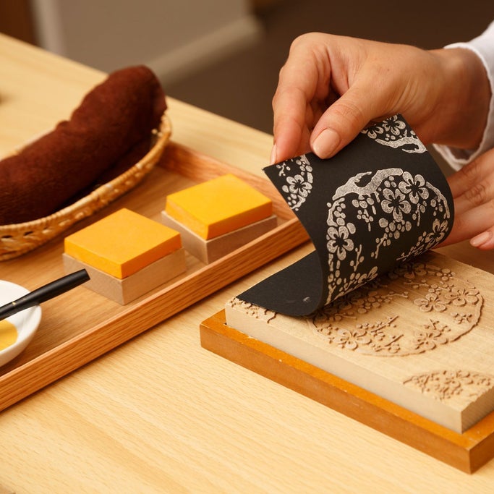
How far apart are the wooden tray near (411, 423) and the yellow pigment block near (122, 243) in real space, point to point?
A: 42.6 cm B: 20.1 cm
B: 20.1 cm

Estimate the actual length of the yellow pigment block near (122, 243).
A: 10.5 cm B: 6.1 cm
B: 6.1 cm

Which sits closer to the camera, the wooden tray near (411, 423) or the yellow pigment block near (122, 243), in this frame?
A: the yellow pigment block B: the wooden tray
B: the wooden tray

